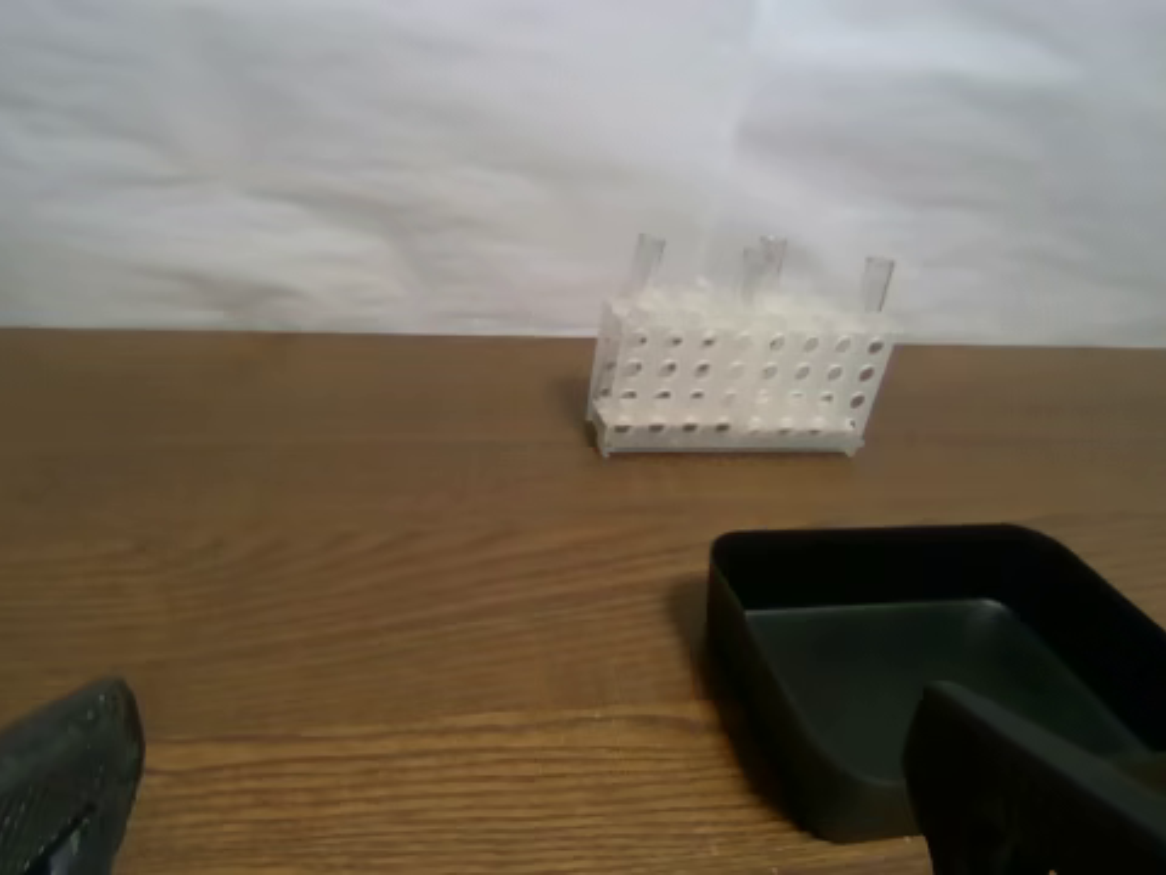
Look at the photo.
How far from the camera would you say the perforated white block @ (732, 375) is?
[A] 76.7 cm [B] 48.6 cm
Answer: B
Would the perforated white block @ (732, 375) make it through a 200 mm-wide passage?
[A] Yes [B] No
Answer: A
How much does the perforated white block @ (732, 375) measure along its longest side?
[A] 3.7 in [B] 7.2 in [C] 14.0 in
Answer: B
